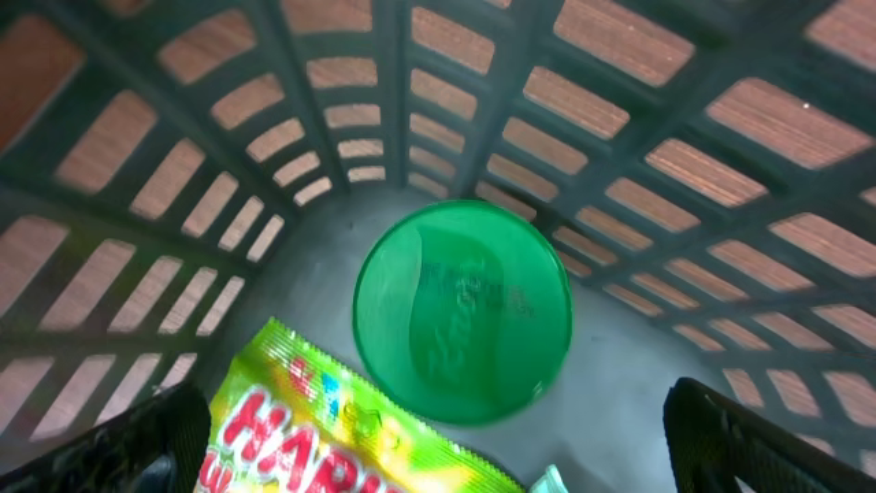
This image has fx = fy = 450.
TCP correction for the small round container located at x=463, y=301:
0.8cm right; 0.0cm up.
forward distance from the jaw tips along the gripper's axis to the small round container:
4.0cm.
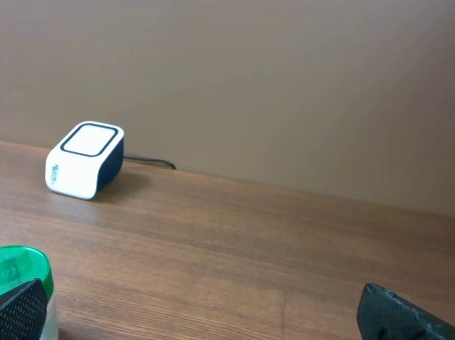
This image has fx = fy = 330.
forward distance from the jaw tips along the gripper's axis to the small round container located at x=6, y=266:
11.5cm.
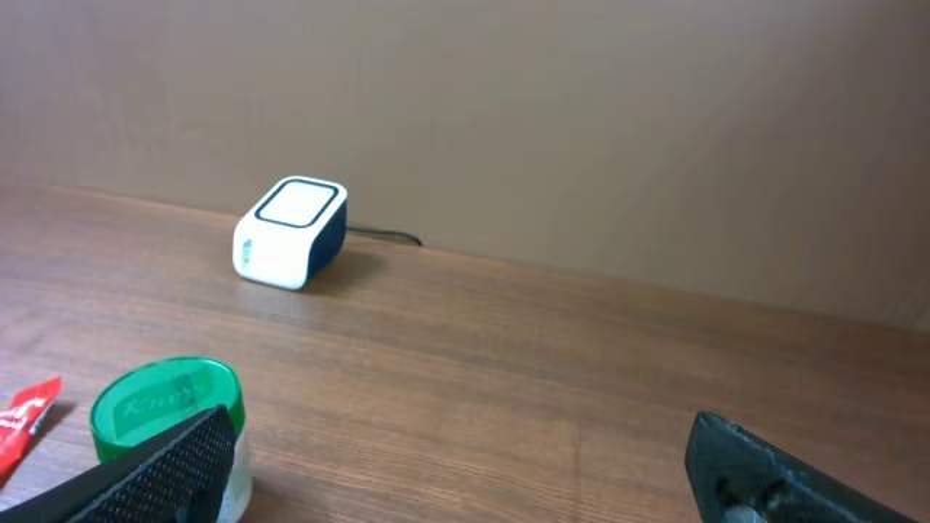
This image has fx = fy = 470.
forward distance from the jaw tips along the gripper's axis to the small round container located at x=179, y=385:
11.6cm.
